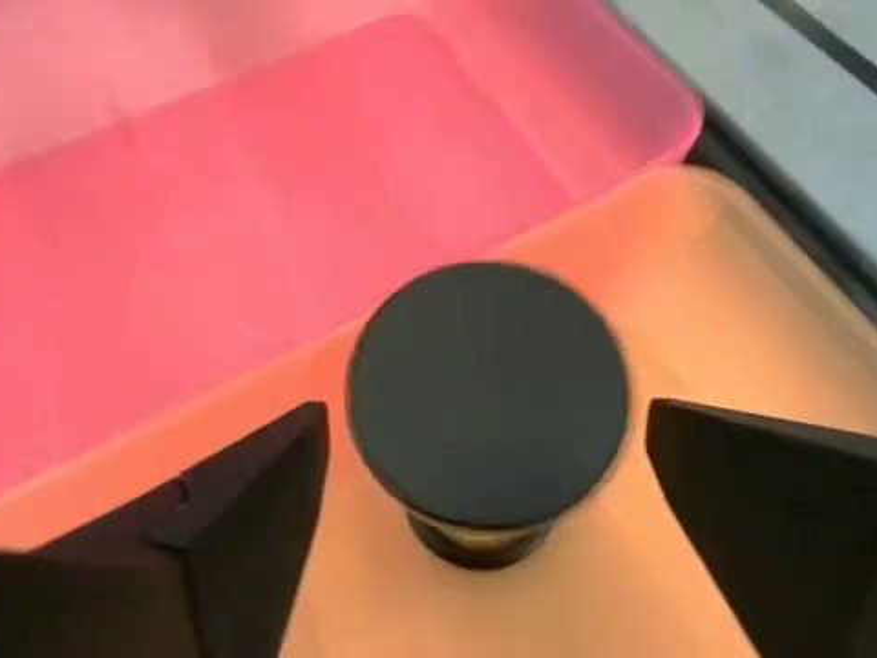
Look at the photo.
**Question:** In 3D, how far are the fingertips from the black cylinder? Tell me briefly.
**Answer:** It's 16 millimetres.

